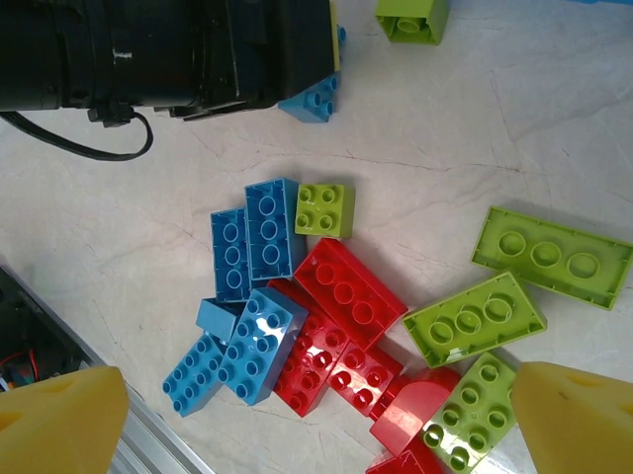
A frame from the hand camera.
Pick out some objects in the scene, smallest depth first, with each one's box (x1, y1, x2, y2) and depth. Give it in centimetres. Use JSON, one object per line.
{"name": "green toy brick", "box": [472, 206, 633, 309], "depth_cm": 18.1}
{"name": "green toy brick", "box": [404, 272, 547, 367], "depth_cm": 19.3}
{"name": "red toy brick", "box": [370, 367, 460, 456], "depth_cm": 19.4}
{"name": "green toy brick", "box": [420, 353, 516, 474], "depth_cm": 20.0}
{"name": "red toy brick", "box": [369, 374, 410, 421], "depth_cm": 21.1}
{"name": "red toy brick", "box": [327, 342, 403, 417], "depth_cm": 22.1}
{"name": "blue toy brick", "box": [218, 287, 308, 406], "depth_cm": 22.3}
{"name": "red toy brick", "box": [295, 238, 407, 351], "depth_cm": 23.0}
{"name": "red toy brick", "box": [268, 279, 349, 418], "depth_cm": 23.4}
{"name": "green toy brick", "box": [295, 185, 355, 238], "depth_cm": 23.9}
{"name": "blue toy brick", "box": [196, 298, 244, 342], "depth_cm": 25.6}
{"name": "blue toy brick", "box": [245, 178, 307, 281], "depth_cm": 25.6}
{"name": "blue toy brick", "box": [211, 207, 253, 302], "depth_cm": 26.9}
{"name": "blue toy brick", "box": [162, 333, 226, 417], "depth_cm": 28.2}

